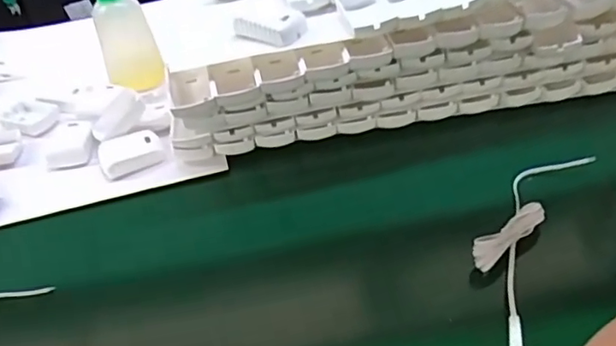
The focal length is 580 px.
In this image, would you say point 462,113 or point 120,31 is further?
point 120,31

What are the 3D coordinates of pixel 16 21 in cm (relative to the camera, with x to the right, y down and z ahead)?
(-124.0, -64.3, 244.4)

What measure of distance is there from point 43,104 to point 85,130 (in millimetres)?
92

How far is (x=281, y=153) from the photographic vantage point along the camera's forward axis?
570 mm

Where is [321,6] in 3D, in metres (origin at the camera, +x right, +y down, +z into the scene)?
(0.012, -0.156, 0.538)

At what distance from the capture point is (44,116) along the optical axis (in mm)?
630

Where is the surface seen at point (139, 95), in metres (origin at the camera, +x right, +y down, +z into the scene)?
(-0.178, -0.082, 0.610)

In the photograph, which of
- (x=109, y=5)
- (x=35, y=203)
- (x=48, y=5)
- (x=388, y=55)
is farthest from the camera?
(x=48, y=5)

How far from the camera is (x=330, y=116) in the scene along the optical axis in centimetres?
54.9

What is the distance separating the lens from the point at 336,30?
50.9 centimetres

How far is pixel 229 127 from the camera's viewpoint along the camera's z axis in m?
0.53

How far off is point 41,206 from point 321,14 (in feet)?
1.04

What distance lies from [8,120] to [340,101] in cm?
37.5

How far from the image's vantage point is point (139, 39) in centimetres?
65.6

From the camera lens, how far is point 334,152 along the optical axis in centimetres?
57.3

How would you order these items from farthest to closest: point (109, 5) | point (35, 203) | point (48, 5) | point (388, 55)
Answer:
point (48, 5), point (109, 5), point (35, 203), point (388, 55)

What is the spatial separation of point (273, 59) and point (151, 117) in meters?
0.15

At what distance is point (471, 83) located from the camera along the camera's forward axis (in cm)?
55.3

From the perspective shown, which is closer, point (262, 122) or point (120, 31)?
point (262, 122)

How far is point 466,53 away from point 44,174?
1.384 feet

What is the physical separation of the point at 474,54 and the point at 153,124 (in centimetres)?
32.1

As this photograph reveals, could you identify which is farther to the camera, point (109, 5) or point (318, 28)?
point (109, 5)

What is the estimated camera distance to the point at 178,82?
1.714 feet
